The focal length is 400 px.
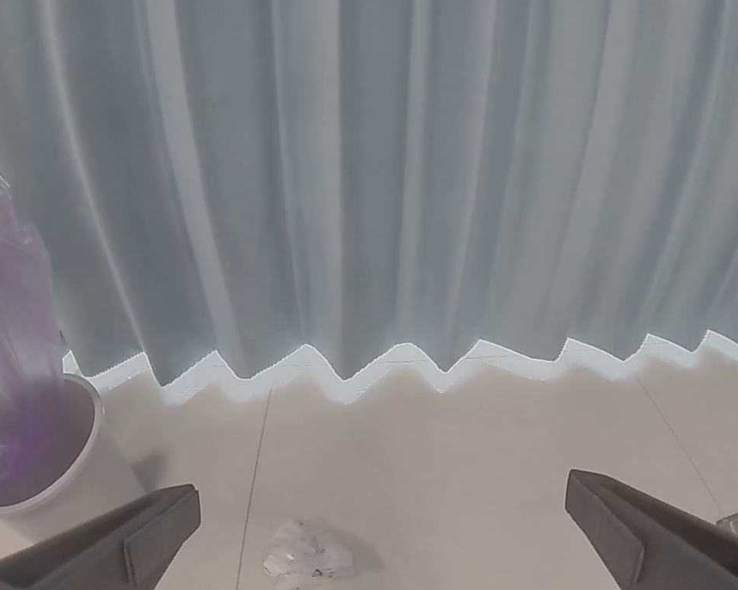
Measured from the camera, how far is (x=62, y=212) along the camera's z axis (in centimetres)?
61.1

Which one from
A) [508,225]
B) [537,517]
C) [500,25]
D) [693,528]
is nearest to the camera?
[693,528]

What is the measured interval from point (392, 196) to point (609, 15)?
1.359ft

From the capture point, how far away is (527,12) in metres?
0.422

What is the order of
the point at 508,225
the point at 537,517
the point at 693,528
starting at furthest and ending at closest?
the point at 508,225 > the point at 537,517 > the point at 693,528

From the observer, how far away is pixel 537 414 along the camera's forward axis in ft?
2.344

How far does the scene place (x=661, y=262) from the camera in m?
0.636

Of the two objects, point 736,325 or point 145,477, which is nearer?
point 145,477

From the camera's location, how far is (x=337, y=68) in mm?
449

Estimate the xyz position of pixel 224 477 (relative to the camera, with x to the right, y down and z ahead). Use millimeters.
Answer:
(-249, 309, 625)

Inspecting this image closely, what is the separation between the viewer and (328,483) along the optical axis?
620mm

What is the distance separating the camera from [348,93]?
19.24 inches

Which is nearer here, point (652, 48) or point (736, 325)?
point (652, 48)

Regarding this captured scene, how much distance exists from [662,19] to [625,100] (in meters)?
0.133

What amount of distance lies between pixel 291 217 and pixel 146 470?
514 millimetres

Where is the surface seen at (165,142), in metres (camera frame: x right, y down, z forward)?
(-0.321, -0.238, 0.568)

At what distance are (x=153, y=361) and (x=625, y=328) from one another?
0.957 meters

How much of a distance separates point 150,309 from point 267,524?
1.373 feet

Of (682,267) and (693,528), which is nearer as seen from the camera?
(693,528)

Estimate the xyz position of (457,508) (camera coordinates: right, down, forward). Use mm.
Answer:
(137, 336, 574)

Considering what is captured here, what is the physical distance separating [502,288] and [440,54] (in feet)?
1.404

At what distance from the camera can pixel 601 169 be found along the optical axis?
0.541 meters

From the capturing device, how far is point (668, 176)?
21.42 inches
